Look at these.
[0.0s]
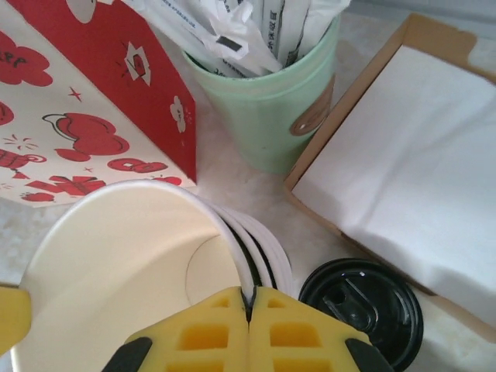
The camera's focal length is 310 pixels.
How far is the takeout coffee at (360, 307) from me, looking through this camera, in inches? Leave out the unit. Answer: 9.9
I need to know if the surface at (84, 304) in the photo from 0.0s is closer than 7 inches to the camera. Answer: yes
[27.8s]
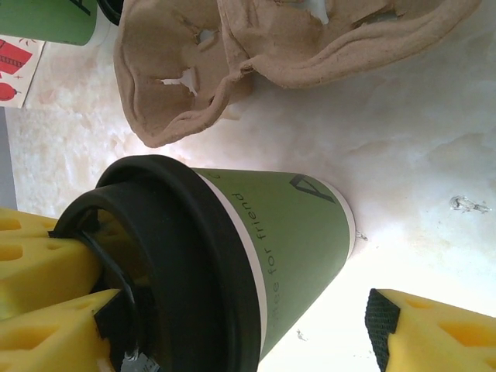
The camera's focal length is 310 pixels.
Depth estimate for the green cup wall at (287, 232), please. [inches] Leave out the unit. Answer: 4.0
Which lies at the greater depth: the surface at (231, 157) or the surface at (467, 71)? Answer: surface at (231, 157)
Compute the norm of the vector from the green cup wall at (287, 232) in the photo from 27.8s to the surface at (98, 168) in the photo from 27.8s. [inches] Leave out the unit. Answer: 11.9
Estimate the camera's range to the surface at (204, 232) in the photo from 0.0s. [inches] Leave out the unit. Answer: 6.4
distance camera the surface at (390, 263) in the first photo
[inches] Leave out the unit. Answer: 10.0
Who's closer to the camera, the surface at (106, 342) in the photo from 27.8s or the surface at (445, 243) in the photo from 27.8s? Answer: surface at (106, 342) in the photo from 27.8s
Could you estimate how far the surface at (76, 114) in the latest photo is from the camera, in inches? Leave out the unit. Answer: 14.2
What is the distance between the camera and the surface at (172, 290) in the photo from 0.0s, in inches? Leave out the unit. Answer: 6.7
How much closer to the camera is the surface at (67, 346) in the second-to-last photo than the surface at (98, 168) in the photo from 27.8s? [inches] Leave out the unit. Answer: 8.8
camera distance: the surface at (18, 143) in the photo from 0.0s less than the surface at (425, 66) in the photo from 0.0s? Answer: yes
